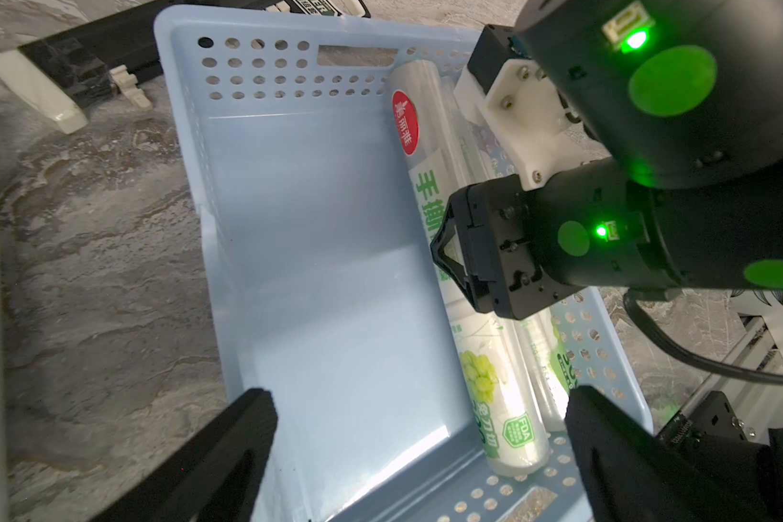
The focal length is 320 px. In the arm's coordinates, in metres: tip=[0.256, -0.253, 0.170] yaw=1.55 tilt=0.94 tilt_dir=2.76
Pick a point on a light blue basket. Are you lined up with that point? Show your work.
Light blue basket: at (331, 321)
Spot straight below the gripper: (326, 385)
Error right in the picture ≈ -0.001 m
Error up in the picture ≈ 0.041 m
Picture right, in the arm's axes = (cos(yaw), sin(yaw)) = (cos(1.55), sin(1.55)) = (0.021, 1.000)
Picture up, in the arm's axes = (-sin(yaw), cos(yaw)) = (-1.000, 0.021)
Move = error right × picture right + error up × picture up = -0.001 × (0.021, 1.000) + 0.041 × (-1.000, 0.021) = (-0.041, 0.000) m
Goal = tip + move = (0.256, -0.253) + (-0.041, 0.000) = (0.215, -0.253) m
Distance to move = √((-0.041)² + 0.000²) = 0.041 m
Lined up (within 0.02 m)? 0.041 ≥ 0.02, so no
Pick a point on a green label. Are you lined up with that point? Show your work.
Green label: at (516, 429)
Spot straight below the gripper: (326, 385)
Error right in the picture ≈ 0.122 m
Error up in the picture ≈ -0.025 m
Picture right, in the arm's axes = (cos(yaw), sin(yaw)) = (cos(1.55), sin(1.55)) = (0.021, 1.000)
Picture up, in the arm's axes = (-sin(yaw), cos(yaw)) = (-1.000, 0.021)
Move = error right × picture right + error up × picture up = 0.122 × (0.021, 1.000) + (-0.025) × (-1.000, 0.021) = (0.028, 0.121) m
Goal = tip + move = (0.256, -0.253) + (0.028, 0.121) = (0.284, -0.132) m
Distance to move = √(0.028² + 0.121²) = 0.124 m
Lined up (within 0.02 m)? 0.124 ≥ 0.02, so no
